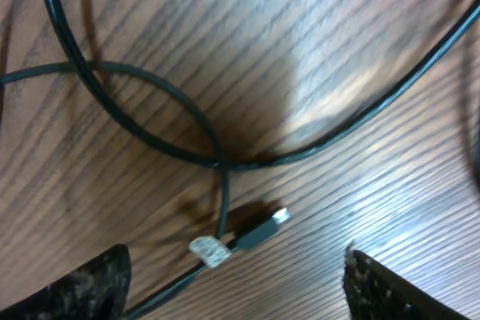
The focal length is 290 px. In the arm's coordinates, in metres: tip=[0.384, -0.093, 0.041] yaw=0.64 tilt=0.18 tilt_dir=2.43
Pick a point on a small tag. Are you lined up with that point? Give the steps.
Small tag: pixel (208, 248)
Spot straight below the gripper: (243, 201)
Gap right in the picture: about -0.016 m
Gap up in the picture: about -0.020 m
Picture right, in the arm's axes = (cos(yaw), sin(yaw)) = (cos(0.64), sin(0.64)) = (0.802, 0.597)
Picture up, in the arm's axes = (-sin(yaw), cos(yaw)) = (-0.597, 0.802)
Move = gap right * picture right + gap up * picture up = -0.016 * (0.802, 0.597) + (-0.020) * (-0.597, 0.802) = (-0.001, -0.026) m
New position = tip + move = (0.384, -0.093) + (-0.001, -0.026) = (0.383, -0.119) m
Distance to move = sqrt((-0.001)^2 + (-0.026)^2) = 0.026 m
Lined up (within 0.02 m)? 0.026 >= 0.02, so no
